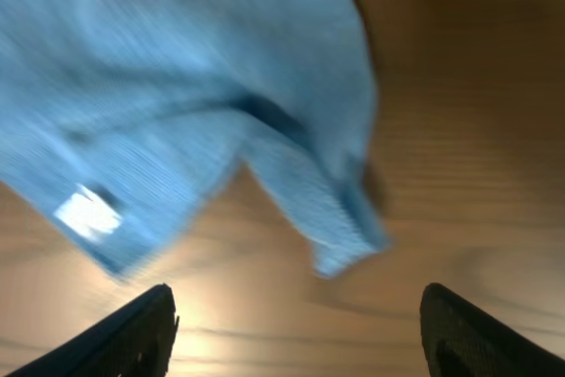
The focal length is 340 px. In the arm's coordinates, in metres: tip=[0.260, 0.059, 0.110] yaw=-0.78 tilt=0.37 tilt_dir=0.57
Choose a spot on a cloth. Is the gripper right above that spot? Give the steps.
Cloth: at (130, 94)
Spot straight below the gripper: (277, 229)
Error right in the image ≈ -0.077 m
Error up in the image ≈ 0.077 m
Image right, in the arm's axes = (cos(yaw), sin(yaw)) = (cos(-0.78), sin(-0.78)) = (0.711, -0.703)
Image up, in the arm's axes = (-sin(yaw), cos(yaw)) = (0.703, 0.711)
Move = error right × image right + error up × image up = -0.077 × (0.711, -0.703) + 0.077 × (0.703, 0.711) = (-0.001, 0.109) m
Target = tip + move = (0.260, 0.059) + (-0.001, 0.109) = (0.259, 0.168) m
Distance to move = √((-0.001)² + 0.109²) = 0.109 m
Lined up (within 0.02 m)? 0.109 ≥ 0.02, so no
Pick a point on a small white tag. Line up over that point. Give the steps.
Small white tag: at (85, 213)
Spot straight below the gripper: (277, 229)
Error right in the image ≈ -0.114 m
Error up in the image ≈ 0.012 m
Image right, in the arm's axes = (cos(yaw), sin(yaw)) = (cos(-0.78), sin(-0.78)) = (0.711, -0.703)
Image up, in the arm's axes = (-sin(yaw), cos(yaw)) = (0.703, 0.711)
Move = error right × image right + error up × image up = -0.114 × (0.711, -0.703) + 0.012 × (0.703, 0.711) = (-0.073, 0.089) m
Target = tip + move = (0.260, 0.059) + (-0.073, 0.089) = (0.187, 0.148) m
Distance to move = √((-0.073)² + 0.089²) = 0.115 m
Lined up before the move (within 0.02 m)? 0.115 ≥ 0.02, so no
